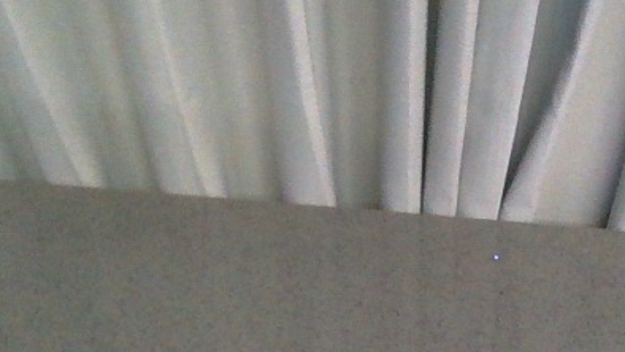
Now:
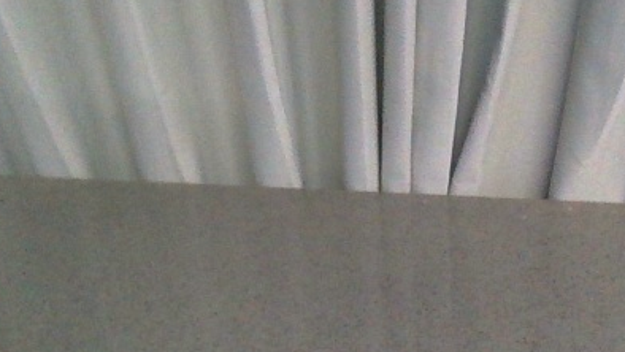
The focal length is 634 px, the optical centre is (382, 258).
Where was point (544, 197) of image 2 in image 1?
[604, 226]
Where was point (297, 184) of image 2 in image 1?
[331, 202]
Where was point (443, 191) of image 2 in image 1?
[493, 215]
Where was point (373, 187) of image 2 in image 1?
[415, 209]
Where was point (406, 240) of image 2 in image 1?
[456, 275]
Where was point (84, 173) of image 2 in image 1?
[97, 182]
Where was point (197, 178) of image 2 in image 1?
[220, 191]
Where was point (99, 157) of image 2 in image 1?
[113, 166]
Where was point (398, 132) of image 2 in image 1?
[447, 151]
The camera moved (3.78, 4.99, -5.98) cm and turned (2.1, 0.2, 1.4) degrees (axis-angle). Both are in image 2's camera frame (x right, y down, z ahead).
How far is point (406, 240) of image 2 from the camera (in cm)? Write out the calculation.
Match in image 1: (456, 275)
Lens distortion: small
With the camera's turn undone = (456, 275) rotated by (-2.1, -0.2, -1.4) degrees = (455, 296)
Shift in y = 296 − 240 = 56 px
Pixels from centre = 296 − 258 = 38 px
Depth = (focal length × move down − pixels from centre × move ahead) ÷ shift = (634 × 4.99 − 38 × (-5.98)) ÷ 56 = (3163.66 − (-227.24)) ÷ 56 = 3390.9 ÷ 56 = 60.6 cm
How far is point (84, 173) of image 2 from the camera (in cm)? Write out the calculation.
Match in image 1: (97, 182)
Lens distortion: small
With the camera's turn undone = (97, 182) rotated by (-2.1, -0.2, -1.4) degrees = (94, 212)
Shift in y = 212 − 173 = 39 px
Pixels from centre = 212 − 258 = -46 px
Depth = (focal length × move down − pixels from centre × move ahead) ÷ shift = (634 × 4.99 − (-46) × (-5.98)) ÷ 39 = (3163.66 − 275.08) ÷ 39 = 2888.58 ÷ 39 = 74.1 cm
